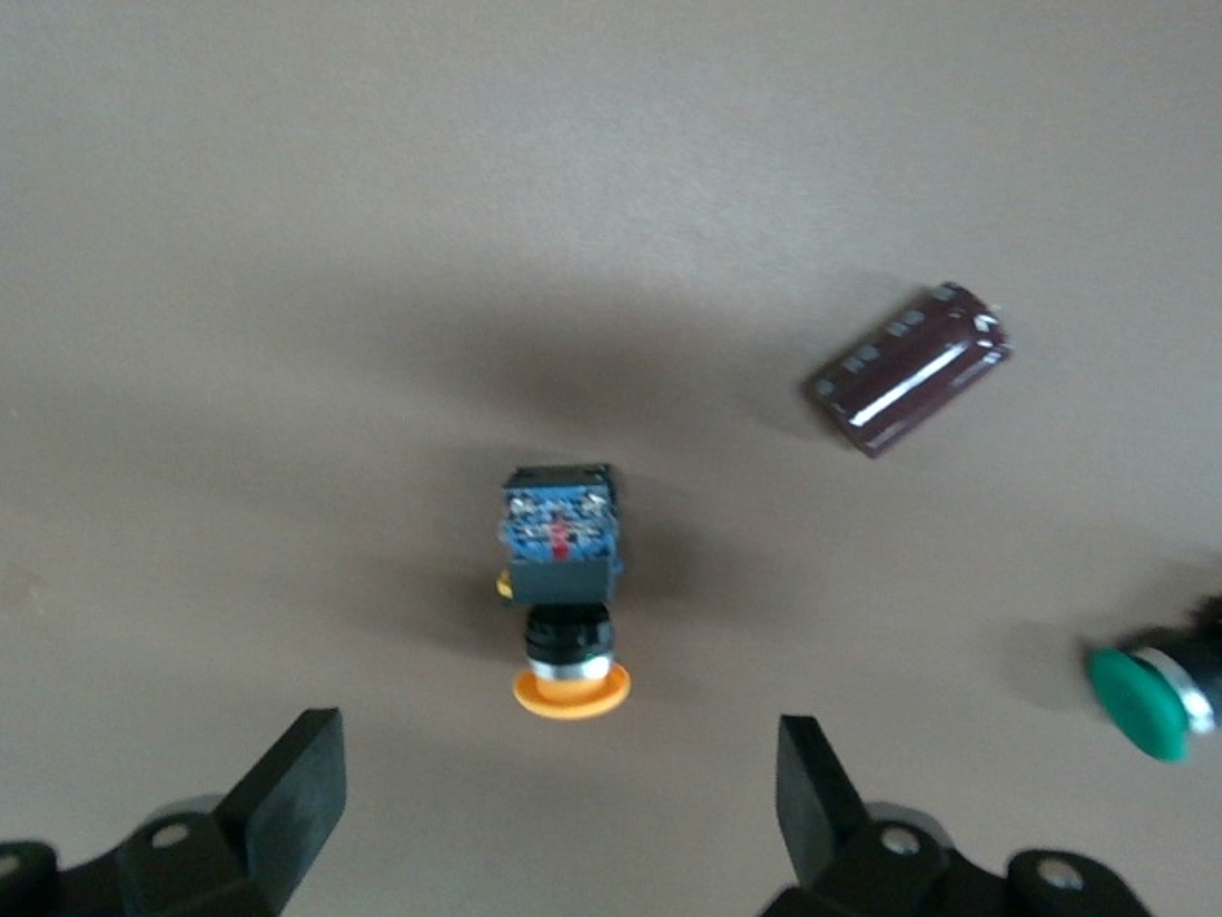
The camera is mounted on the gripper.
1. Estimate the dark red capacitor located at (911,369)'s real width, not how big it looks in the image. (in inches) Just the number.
1.2
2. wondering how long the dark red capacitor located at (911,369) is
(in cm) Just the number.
5.4
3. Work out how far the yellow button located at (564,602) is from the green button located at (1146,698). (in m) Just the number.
0.192
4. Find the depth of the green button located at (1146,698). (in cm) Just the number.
23.9
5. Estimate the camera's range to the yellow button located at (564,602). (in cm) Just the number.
23.3
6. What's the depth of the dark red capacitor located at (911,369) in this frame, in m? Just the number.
0.215
